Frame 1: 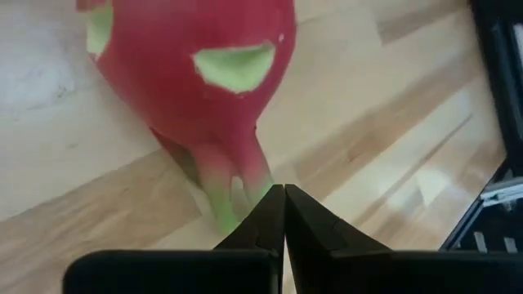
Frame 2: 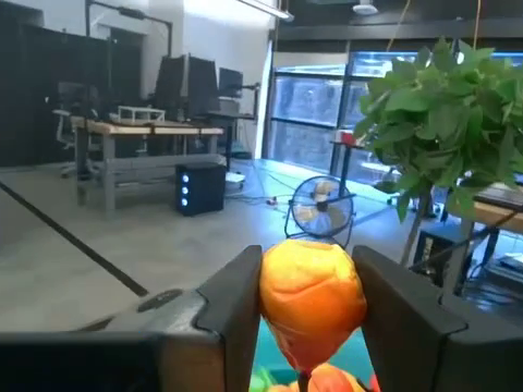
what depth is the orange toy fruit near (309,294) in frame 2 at Estimated at 3.3 in.
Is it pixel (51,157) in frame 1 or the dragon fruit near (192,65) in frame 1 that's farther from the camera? Pixel (51,157) in frame 1, it's more distant.
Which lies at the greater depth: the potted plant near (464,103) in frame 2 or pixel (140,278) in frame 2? Pixel (140,278) in frame 2 is further away.
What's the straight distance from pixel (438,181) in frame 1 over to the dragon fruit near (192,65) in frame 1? Straight line: 12.4 in.
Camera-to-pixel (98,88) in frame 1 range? It's 5.4 in away.
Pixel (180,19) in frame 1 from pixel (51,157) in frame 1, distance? Estimated: 3.9 in.
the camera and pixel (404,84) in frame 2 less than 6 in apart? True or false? False.
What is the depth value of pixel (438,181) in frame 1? Approximately 11.8 in.
